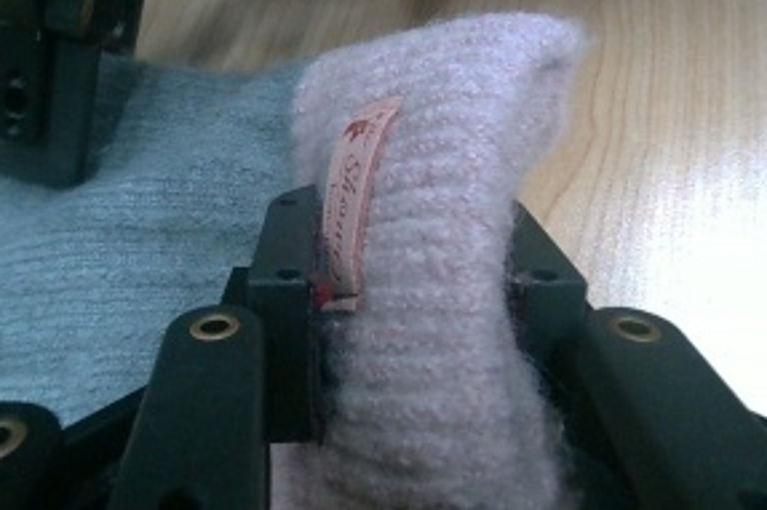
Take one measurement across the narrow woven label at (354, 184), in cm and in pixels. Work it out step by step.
True size ≈ 3.4 cm
Edge pixels: (327, 308), (372, 105)
Size in pixels = sqrt((372 - 327)^2 + (308 - 105)^2) = 208 px
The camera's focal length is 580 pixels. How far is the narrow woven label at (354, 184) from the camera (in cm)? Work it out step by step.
Depth = focal length * true size / size in pixels = 580 * 3.4 / 208 = 9.5 cm
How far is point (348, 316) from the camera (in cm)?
8.4
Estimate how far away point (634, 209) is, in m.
0.119
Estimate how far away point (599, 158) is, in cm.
12.6
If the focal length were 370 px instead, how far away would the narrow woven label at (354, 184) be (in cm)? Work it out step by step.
Depth = focal length * true size / size in pixels = 370 * 3.4 / 208 = 6.0 cm
